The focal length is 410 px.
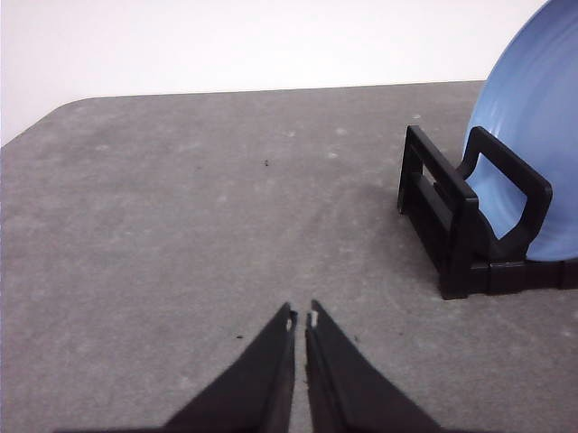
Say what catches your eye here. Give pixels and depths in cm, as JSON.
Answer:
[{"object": "rack", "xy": [457, 217], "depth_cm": 25.3}, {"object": "blue plate", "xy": [541, 118], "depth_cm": 32.7}]

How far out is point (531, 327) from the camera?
0.845 ft

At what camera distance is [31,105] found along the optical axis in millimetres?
705

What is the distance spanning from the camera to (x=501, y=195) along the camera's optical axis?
12.99 inches

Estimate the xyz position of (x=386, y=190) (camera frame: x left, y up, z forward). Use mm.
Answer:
(-85, 25, 404)

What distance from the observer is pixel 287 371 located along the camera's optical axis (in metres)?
0.092

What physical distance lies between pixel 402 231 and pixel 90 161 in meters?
0.374

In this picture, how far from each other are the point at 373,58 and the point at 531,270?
0.496 m

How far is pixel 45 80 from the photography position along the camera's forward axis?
0.683m

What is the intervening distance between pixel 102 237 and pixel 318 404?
319 millimetres

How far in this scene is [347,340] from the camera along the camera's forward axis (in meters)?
0.098

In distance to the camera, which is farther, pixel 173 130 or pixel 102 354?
pixel 173 130

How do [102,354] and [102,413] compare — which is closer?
[102,413]

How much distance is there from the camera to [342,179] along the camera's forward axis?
0.426 m

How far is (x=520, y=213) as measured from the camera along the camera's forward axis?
306mm

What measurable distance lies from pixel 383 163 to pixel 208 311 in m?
0.262

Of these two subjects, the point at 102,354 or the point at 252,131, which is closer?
the point at 102,354

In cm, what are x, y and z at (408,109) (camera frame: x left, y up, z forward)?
(-15.5, 15.3, 59.0)
